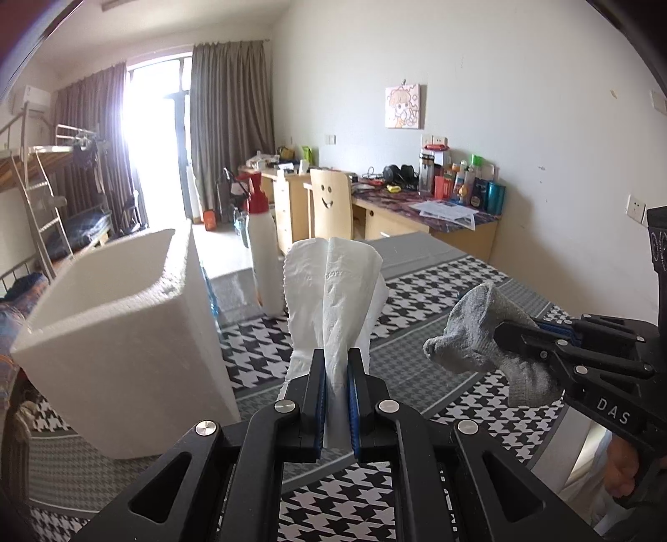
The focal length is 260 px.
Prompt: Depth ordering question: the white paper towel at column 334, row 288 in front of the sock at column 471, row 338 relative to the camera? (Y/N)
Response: Y.

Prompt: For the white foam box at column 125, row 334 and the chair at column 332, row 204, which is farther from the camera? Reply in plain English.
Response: Of the white foam box at column 125, row 334 and the chair at column 332, row 204, the one with the larger depth is the chair.

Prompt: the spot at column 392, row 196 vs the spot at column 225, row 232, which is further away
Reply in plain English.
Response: Between the spot at column 392, row 196 and the spot at column 225, row 232, the more distant from the lens is the spot at column 225, row 232.

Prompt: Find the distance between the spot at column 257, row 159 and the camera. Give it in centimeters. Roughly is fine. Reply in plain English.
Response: Looking through the camera, the spot at column 257, row 159 is about 260 centimetres away.

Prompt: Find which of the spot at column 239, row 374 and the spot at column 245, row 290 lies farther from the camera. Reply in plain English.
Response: Of the spot at column 239, row 374 and the spot at column 245, row 290, the one sitting further away is the spot at column 245, row 290.

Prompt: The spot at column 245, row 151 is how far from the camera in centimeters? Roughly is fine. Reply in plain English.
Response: The spot at column 245, row 151 is at a depth of 308 centimetres.

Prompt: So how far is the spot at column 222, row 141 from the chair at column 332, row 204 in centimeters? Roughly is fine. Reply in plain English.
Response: Going straight from the spot at column 222, row 141 to the chair at column 332, row 204 covers 278 centimetres.

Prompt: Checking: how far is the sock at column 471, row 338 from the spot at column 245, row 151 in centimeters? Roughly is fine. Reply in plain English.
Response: The estimated distance from the spot at column 245, row 151 to the sock at column 471, row 338 is 378 centimetres.

